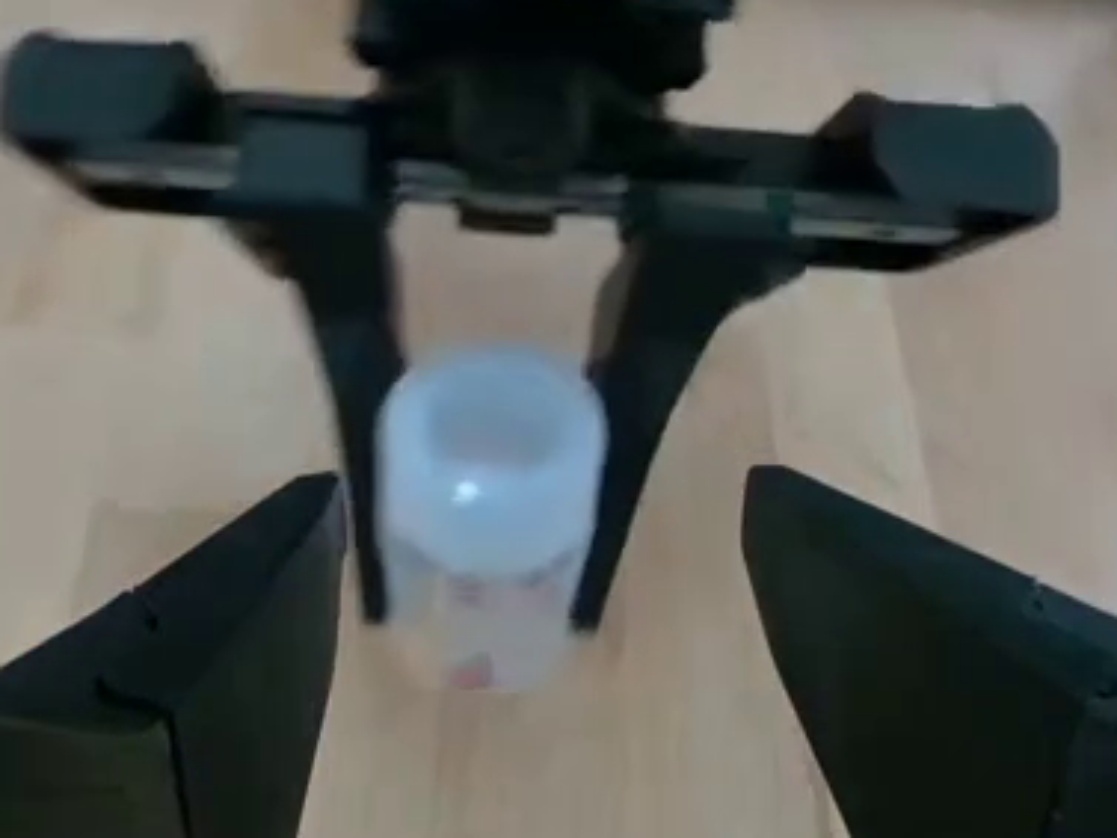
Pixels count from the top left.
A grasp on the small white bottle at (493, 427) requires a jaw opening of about 33 millimeters.
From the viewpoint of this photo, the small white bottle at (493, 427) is 145 millimeters away.
